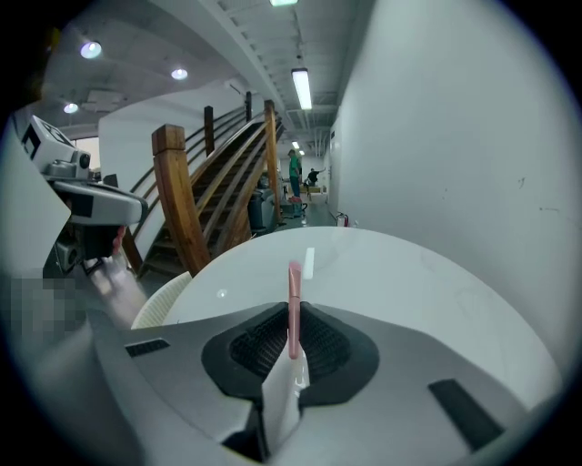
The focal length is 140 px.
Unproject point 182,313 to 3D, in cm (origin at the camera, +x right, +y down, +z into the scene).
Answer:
(-17.2, 11.8, 15.8)

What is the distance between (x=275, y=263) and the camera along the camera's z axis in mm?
276

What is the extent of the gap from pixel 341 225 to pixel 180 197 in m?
1.628

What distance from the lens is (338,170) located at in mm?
2414

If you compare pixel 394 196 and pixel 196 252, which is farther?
pixel 196 252

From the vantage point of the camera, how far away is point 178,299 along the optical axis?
17.9 cm

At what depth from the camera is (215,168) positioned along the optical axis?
2.330 metres

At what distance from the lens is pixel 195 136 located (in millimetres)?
2075

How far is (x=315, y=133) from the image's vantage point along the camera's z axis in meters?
3.775

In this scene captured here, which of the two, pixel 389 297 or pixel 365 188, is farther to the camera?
pixel 365 188

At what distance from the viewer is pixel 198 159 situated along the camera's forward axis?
7.614 feet

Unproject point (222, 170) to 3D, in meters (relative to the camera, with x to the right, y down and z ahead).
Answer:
(-0.686, -0.613, 1.137)

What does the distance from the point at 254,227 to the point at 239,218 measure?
0.488 meters

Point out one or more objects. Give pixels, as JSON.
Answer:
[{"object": "thin pink stick", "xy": [294, 292]}]

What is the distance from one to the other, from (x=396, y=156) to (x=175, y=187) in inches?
49.49

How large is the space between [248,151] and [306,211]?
227.7 centimetres

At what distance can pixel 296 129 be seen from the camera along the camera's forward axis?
3750 mm
